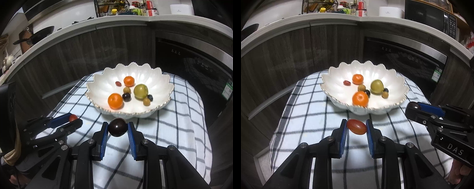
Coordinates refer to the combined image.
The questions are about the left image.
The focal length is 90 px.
Input: Distance of the larger orange at [115, 101] relative to the little red fruit at [118, 83]?
Output: The little red fruit at [118, 83] and the larger orange at [115, 101] are 12.2 cm apart.
Input: The dark grape at [126, 97] vs point [165, 116]: how much deeper into the scene is the first?
Output: The dark grape at [126, 97] is more remote from the camera than point [165, 116] by 5.3 cm.
Input: I want to know how far the little red fruit at [118, 83] is from the camera.
Output: The estimated depth of the little red fruit at [118, 83] from the camera is 35.7 cm.
Input: Of the two, the larger orange at [115, 101] and point [69, 39], which is closest to the camera?
Output: Looking at the larger orange at [115, 101] and point [69, 39], the camera sits closer to the larger orange at [115, 101].
Input: depth from camera for the yellow-green round fruit at [140, 92]
Output: Seen from the camera, the yellow-green round fruit at [140, 92] lies at a depth of 26.8 cm.
Input: Let me check the distance from the smaller orange at [129, 81] to the yellow-green round fruit at [140, 92].
Output: The distance of the smaller orange at [129, 81] from the yellow-green round fruit at [140, 92] is about 8.6 cm.
Input: What is the depth value of the smaller orange at [129, 81]?
Output: The smaller orange at [129, 81] appears at a camera distance of 33.4 cm.
Input: How far from the camera would you say point [168, 41] is?
Output: Judging by eye, point [168, 41] is 40.0 cm from the camera.
